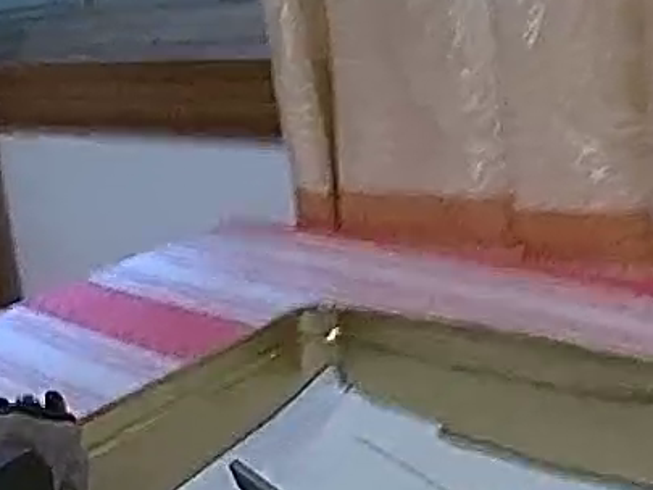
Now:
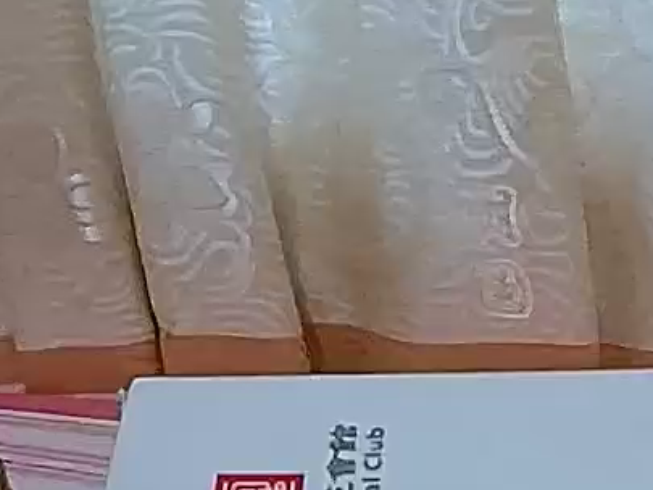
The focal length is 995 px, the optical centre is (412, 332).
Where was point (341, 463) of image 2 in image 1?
out of view
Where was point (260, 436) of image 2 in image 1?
out of view
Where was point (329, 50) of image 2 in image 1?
out of view
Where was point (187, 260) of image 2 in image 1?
out of view
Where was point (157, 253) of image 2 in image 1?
out of view
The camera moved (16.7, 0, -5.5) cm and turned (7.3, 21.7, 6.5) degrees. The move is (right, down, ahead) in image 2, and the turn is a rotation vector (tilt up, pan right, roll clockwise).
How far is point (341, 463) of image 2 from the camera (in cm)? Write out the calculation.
In image 1: out of view, so can't triangulate
Estimated depth: about 11.5 cm
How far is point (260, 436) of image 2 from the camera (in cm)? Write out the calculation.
In image 1: out of view, so can't triangulate
Estimated depth: about 11.9 cm
